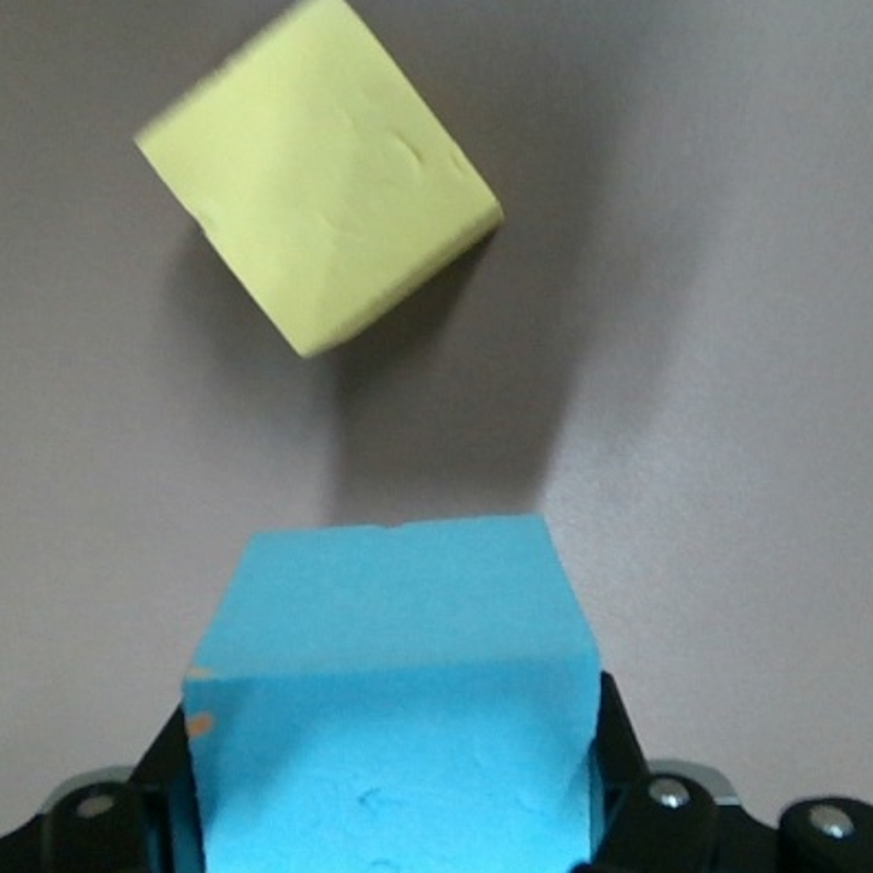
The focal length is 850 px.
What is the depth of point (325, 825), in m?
0.122
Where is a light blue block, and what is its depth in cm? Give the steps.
Location: (391, 687)
Edges: (189, 717), (595, 717)
Apparent span = 595 - 189 = 406 px
Actual span ≈ 5.8 cm
Depth = focal length · actual span / apparent span = 850 · 5.8 / 406 = 12.1 cm
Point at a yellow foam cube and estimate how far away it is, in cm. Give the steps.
Location: (308, 156)
Edges: (231, 59), (409, 290)
Apparent span = √((409 - 231)² + (290 - 59)²) = 292 px
Actual span ≈ 6.5 cm
Depth = focal length · actual span / apparent span = 850 · 6.5 / 292 = 18.9 cm
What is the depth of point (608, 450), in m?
0.257
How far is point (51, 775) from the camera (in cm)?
28.5
